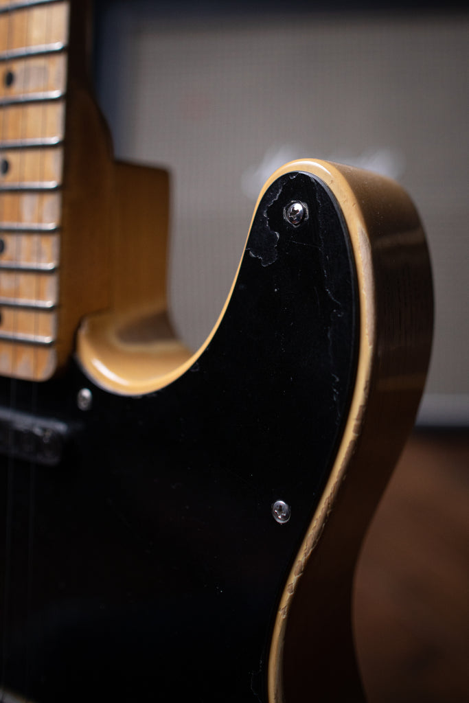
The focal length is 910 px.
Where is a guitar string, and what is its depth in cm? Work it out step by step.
Location: (33, 364)
Opposite edges: (29, 684), (49, 10)
Span in the image = sqrt((49 - 29)^2 + (684 - 10)^2) = 674 px
Actual span ≈ 22.3 cm
Depth = focal length * actual span / span in the image = 910 * 22.3 / 674 = 30.1 cm
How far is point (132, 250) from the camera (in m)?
0.33
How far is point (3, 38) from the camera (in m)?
0.30
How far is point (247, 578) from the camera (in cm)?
25.4
